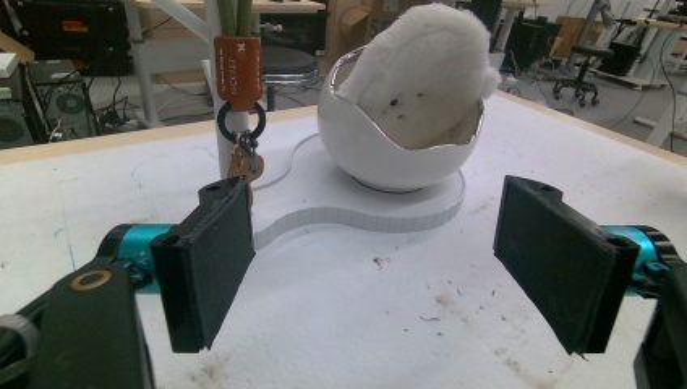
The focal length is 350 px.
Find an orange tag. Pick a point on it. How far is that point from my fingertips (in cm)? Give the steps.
Where the fingertips would meet: pixel (373, 218), depth ≈ 11.4 cm
Orange tag: pixel (237, 49), depth ≈ 18.1 cm
Ahead = object depth − fingertip depth = 18.1 − 11.4 = 6.7 cm
Right of the fingertips ≈ -6.5 cm
Down from the fingertips ≈ -8.3 cm
Distance = √(ahead² + right² + down²) = √(6.7² + (-6.5)² + (-8.3)²) = 12.5 cm
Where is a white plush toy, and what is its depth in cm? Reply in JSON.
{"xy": [420, 78], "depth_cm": 25.6}
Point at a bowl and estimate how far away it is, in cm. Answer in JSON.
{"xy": [392, 167], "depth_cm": 26.3}
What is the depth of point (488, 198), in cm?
34.3
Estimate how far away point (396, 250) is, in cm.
26.4
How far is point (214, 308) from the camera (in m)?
0.077
